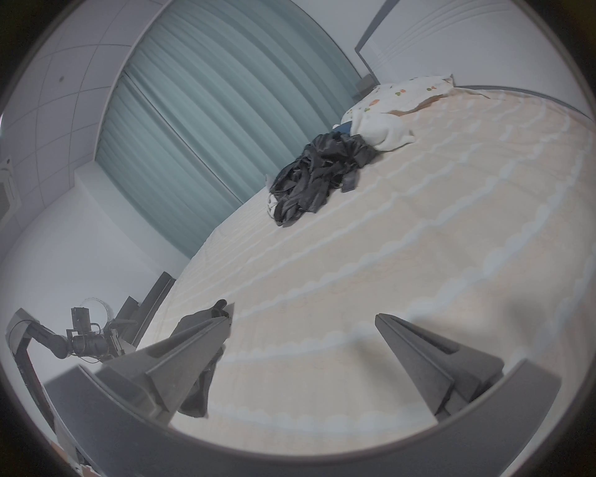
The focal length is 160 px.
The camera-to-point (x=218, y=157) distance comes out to 5 ft.
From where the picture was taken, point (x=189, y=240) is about 7 ft away.
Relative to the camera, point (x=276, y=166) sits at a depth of 5 ft.
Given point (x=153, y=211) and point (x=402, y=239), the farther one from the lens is point (x=153, y=211).
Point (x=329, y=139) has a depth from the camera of 1 ft.
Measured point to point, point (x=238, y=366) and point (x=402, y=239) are 1 ft apart.
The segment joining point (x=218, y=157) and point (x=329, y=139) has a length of 5 ft.
